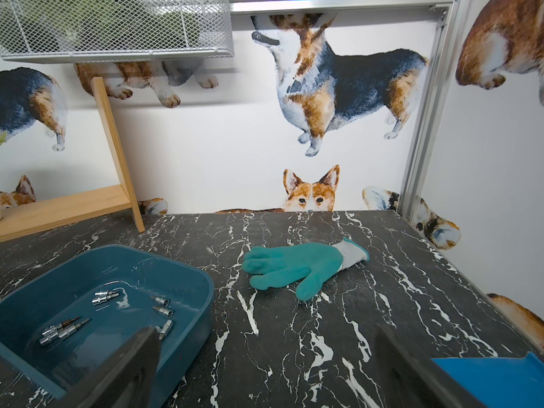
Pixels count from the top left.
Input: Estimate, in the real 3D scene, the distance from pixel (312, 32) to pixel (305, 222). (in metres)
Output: 0.391
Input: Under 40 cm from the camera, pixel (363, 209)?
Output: Nope
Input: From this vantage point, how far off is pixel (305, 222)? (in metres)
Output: 0.554
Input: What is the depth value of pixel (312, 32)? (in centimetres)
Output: 49.8
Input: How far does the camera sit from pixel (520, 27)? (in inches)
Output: 14.0
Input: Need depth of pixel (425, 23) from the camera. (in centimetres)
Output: 49.2
